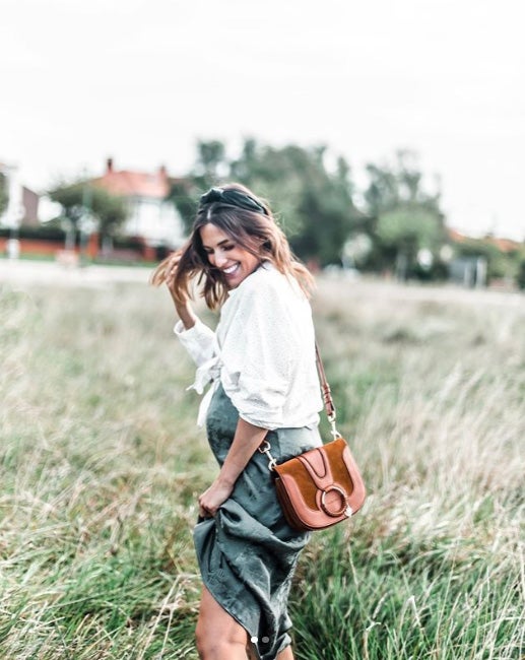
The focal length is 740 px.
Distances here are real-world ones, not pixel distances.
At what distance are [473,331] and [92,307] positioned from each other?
5.00m

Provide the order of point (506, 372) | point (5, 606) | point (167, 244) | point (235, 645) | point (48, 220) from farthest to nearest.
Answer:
point (167, 244)
point (48, 220)
point (506, 372)
point (5, 606)
point (235, 645)

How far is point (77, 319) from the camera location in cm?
902

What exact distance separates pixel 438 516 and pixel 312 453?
1394mm

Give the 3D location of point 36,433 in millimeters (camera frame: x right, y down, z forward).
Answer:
(-1186, 540, 3887)

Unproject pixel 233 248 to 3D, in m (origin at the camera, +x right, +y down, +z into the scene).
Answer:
(-0.09, -0.24, 2.17)

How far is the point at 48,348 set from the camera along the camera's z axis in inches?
259

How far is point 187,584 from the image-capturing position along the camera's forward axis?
9.71ft

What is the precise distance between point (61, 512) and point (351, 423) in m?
2.73

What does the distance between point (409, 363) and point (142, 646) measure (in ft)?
15.6

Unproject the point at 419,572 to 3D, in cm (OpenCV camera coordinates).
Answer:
(66, 102, 312)

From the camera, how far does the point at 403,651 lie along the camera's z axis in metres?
2.40

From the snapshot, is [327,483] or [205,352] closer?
[327,483]

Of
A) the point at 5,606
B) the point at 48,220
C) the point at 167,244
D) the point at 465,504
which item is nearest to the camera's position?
the point at 5,606

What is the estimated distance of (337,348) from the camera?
8.70m

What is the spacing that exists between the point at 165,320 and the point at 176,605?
7161 millimetres

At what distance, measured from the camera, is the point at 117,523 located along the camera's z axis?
323 centimetres

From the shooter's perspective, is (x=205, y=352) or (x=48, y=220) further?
(x=48, y=220)

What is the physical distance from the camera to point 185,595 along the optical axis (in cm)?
291

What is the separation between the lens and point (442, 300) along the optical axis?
14242 millimetres

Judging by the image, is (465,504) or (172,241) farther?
(172,241)

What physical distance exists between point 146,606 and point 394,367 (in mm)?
4856

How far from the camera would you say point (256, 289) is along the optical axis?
2023mm
